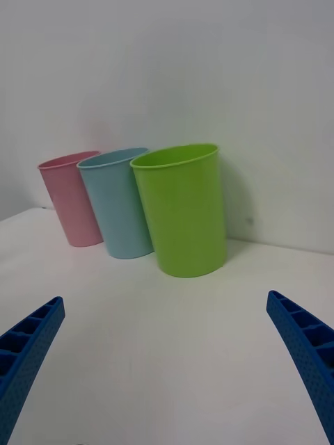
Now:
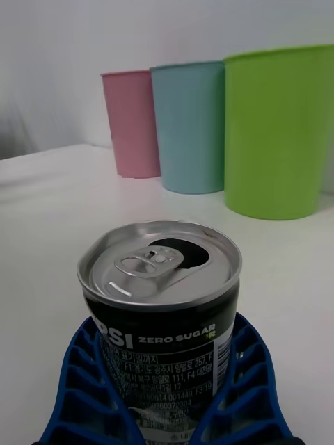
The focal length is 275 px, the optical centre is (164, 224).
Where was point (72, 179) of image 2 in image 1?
[27, 255]
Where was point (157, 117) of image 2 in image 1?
[91, 201]
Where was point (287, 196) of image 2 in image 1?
[197, 259]
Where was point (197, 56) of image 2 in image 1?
[118, 140]
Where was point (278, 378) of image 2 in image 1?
[180, 420]
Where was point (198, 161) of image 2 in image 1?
[130, 233]
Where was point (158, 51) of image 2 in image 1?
[86, 134]
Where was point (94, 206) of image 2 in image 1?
[49, 286]
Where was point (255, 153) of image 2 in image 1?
[166, 232]
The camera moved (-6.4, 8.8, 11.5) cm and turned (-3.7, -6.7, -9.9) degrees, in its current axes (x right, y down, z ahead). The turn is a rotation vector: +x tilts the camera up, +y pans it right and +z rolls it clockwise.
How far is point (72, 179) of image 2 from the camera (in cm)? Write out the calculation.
In image 1: (27, 255)
Lens distortion: small
With the camera's turn undone = (27, 255) rotated by (3.7, 6.7, 9.9) degrees = (64, 216)
Shift in y = 216 - 179 = 37 px
Pixels from centre = 216 - 224 = -8 px
Depth = (focal length × move down - pixels from centre × move ahead) / shift = (275 × 8.8 - (-8) × 11.5) / 37 = (2420 - (-92)) / 37 = 2512 / 37 = 67.9 cm
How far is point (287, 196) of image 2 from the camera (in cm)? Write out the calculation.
In image 1: (197, 259)
Lens distortion: small
With the camera's turn undone = (197, 259) rotated by (3.7, 6.7, 9.9) degrees = (225, 250)
Shift in x = 225 - 287 = -62 px
Pixels from centre = 225 - 164 = 61 px
Depth = (focal length × move right - pixels from centre × move ahead) / shift = (275 × (-6.4) - 61 × 11.5) / (-62) = (-1760 - 701.5) / (-62) = -2461.5 / (-62) = 39.7 cm
